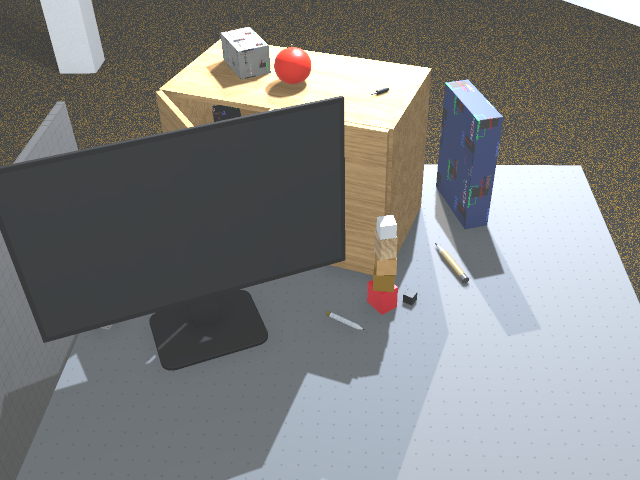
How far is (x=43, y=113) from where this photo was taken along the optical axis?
3.83m

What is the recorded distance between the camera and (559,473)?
1.20 metres

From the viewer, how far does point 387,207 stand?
149.0cm

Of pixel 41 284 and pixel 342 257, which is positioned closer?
pixel 41 284

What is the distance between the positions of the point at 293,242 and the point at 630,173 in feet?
7.67

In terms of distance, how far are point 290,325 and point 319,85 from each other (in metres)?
0.51

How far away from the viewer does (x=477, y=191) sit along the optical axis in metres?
1.66

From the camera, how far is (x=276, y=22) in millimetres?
4732

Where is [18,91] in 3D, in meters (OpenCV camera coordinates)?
(-1.698, -0.836, 4.045)

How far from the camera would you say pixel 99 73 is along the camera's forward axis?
419.9 centimetres

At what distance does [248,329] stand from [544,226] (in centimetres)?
76.3

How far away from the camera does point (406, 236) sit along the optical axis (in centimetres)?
171.0

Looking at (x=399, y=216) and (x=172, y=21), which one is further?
(x=172, y=21)

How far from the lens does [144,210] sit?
1.26 metres

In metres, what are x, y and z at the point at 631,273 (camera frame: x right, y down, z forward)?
(1.175, 0.126, 2.710)

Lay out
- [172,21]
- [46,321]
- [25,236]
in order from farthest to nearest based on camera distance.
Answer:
[172,21], [46,321], [25,236]

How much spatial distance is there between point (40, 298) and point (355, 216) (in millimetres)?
639
